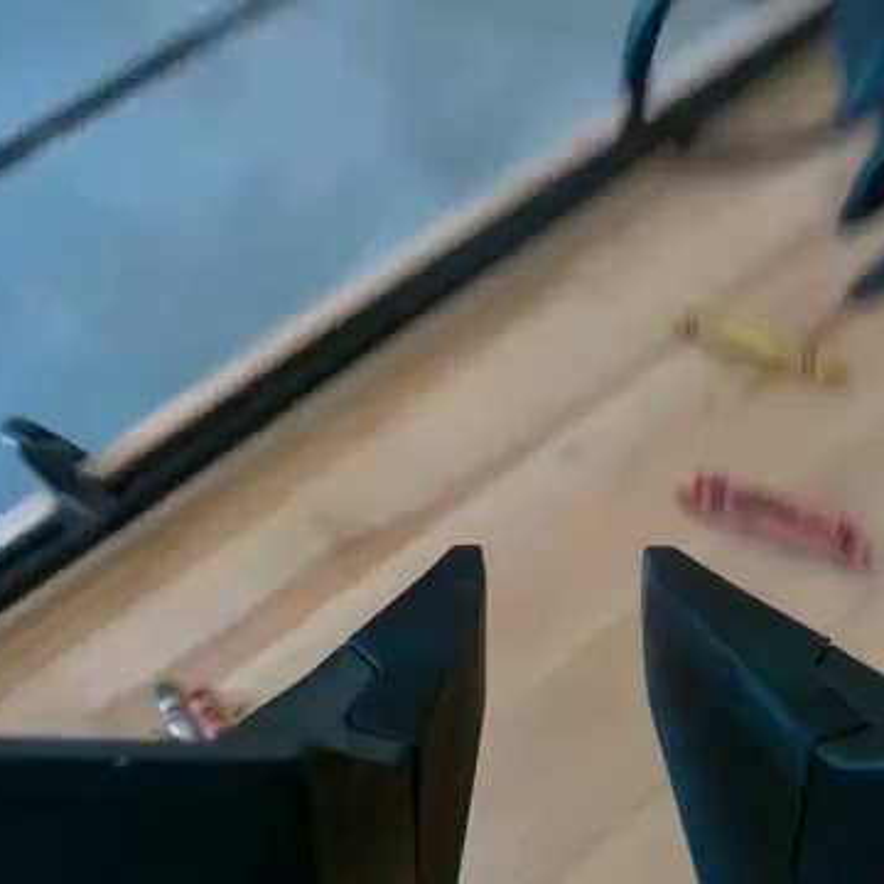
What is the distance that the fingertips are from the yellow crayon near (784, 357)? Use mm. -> 329
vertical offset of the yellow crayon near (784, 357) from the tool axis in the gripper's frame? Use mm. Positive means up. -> -38
